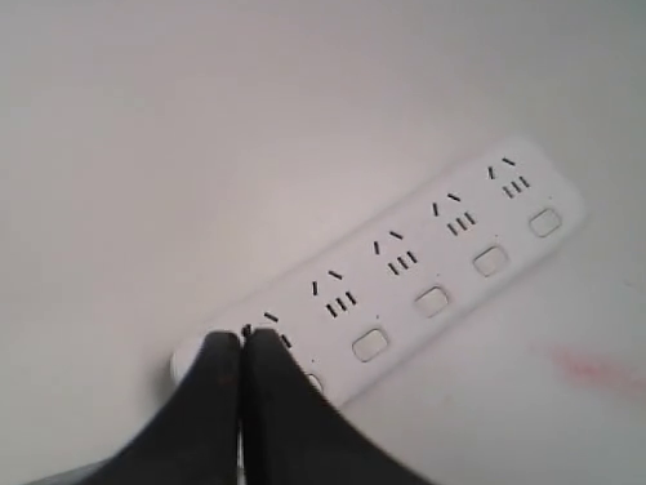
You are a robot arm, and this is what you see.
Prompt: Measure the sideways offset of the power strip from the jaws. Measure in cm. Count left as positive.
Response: -6.9

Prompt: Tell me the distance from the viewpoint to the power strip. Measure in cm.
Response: 33.7

